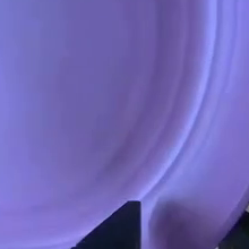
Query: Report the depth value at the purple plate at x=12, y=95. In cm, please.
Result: 11.6cm
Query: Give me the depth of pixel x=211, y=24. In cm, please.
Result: 9.3cm
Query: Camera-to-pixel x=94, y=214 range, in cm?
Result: 11.8cm
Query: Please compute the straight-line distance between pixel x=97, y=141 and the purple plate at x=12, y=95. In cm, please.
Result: 3.0cm
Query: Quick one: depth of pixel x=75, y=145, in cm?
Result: 11.4cm
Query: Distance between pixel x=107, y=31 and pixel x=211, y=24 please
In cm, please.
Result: 2.8cm
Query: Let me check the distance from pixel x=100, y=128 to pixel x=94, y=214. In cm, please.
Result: 2.9cm
